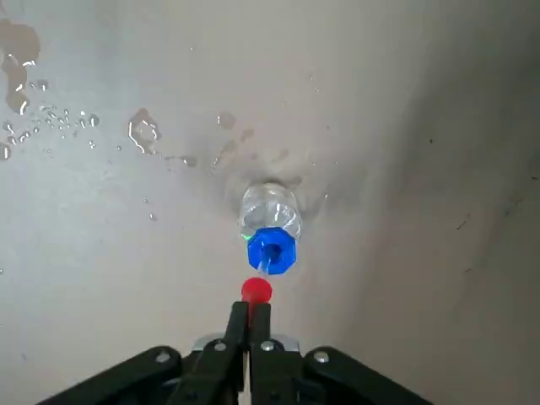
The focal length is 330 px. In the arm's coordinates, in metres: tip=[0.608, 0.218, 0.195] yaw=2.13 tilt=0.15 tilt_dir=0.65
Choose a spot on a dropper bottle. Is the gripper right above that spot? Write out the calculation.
Dropper bottle: pixel (270, 221)
Going straight down, the gripper lands at: (257, 249)
Offset right in the picture ≈ 0.010 m
Offset up in the picture ≈ 0.009 m
Picture right, in the arm's axes = (cos(yaw), sin(yaw)) = (cos(2.13), sin(2.13)) = (-0.531, 0.848)
Picture up, in the arm's axes = (-sin(yaw), cos(yaw)) = (-0.848, -0.531)
Move = offset right × picture right + offset up × picture up = 0.010 × (-0.531, 0.848) + 0.009 × (-0.848, -0.531) = (-0.013, 0.004) m
Target = tip + move = (0.608, 0.218) + (-0.013, 0.004) = (0.595, 0.222) m
Length of the move = √((-0.013)² + 0.004²) = 0.014 m
Lined up (within 0.02 m)? 0.014 < 0.02, so yes
